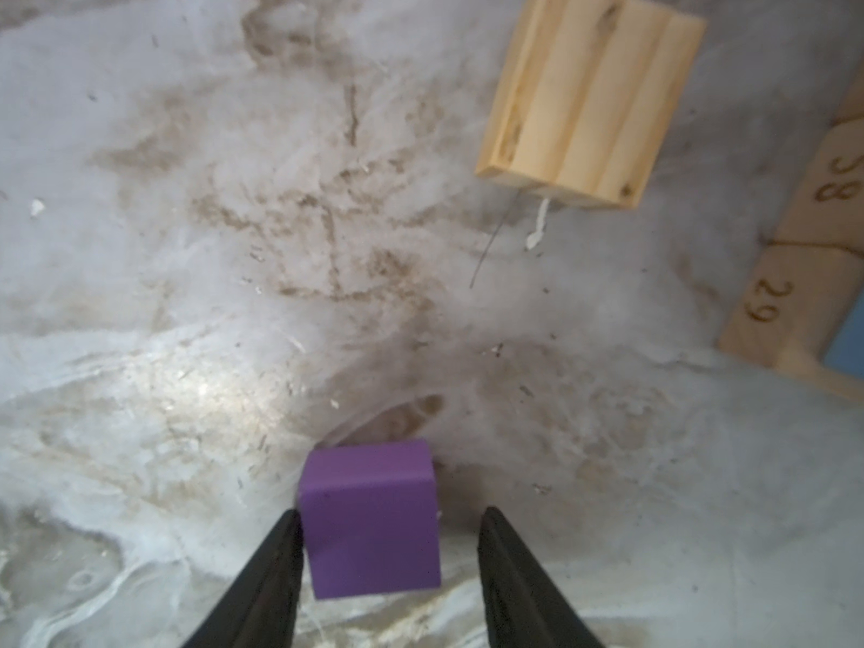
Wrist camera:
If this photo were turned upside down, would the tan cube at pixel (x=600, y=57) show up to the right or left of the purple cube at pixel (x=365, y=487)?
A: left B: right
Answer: A: left
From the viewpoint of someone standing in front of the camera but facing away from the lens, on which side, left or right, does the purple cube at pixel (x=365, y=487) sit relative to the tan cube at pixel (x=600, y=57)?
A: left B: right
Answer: A: left
